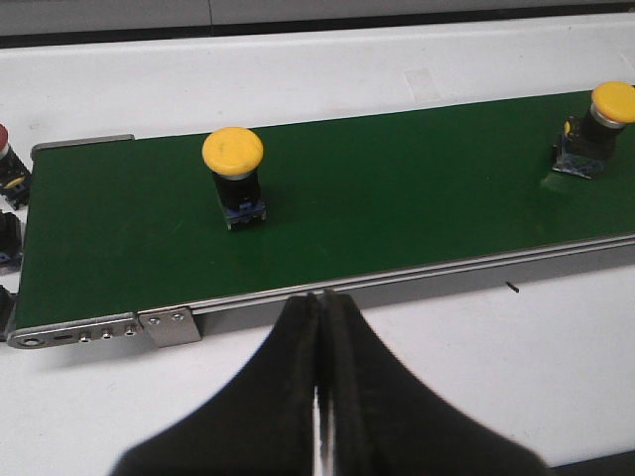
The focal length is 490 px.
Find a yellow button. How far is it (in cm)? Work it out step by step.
Location: (232, 149)
Edges: (202, 151), (263, 151)
Apparent span = 263 - 202 = 61 px
Physical span ≈ 3.7 cm
Distance = focal length × physical span / apparent span = 490 × 3.7 / 61 = 29.7 cm
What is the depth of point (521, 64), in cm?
57.4
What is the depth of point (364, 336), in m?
0.10
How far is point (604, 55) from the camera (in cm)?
59.3
